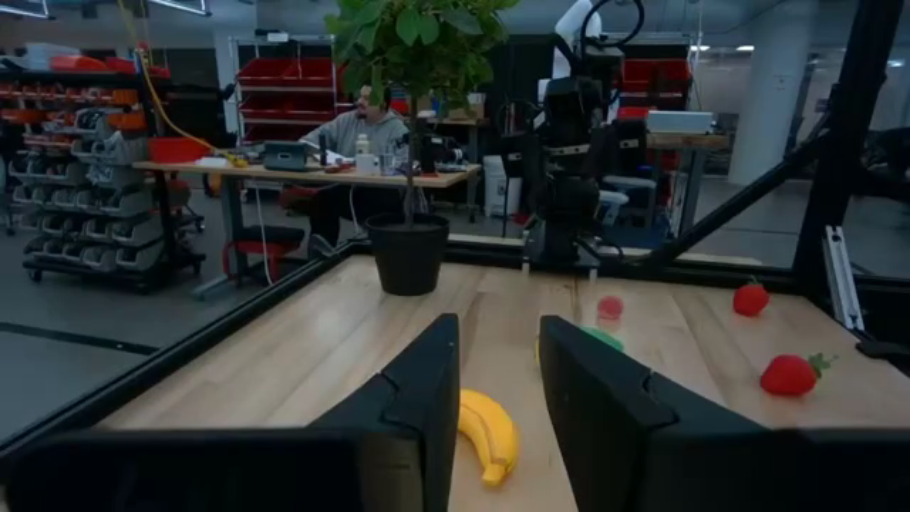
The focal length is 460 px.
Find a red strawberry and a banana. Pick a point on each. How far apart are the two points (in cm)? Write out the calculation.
Red strawberry: at (791, 376), depth ≈ 43.2 cm
Banana: at (488, 427), depth ≈ 34.3 cm
Gap in the image plane ≈ 29.4 cm
Depth gap = 43.2 − 34.3 = 8.9 cm
Distance = √(gap in the image plane² + depth gap²) = √(29.4² + 8.9²) = 30.7 cm
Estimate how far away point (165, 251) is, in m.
2.957
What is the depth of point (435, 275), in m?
0.669
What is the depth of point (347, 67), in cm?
52.8
